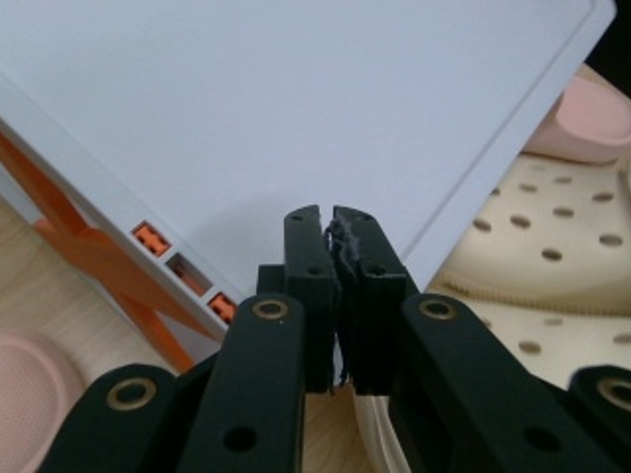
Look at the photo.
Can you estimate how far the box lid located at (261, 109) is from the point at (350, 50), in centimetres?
I get 4.4 cm.
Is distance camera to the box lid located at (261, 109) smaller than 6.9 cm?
No.
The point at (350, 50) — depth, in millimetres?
Maybe 154 mm.
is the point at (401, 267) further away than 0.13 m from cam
No.
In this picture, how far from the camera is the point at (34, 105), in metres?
Approximately 0.110 m.
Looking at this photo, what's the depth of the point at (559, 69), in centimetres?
17.9 cm from the camera.
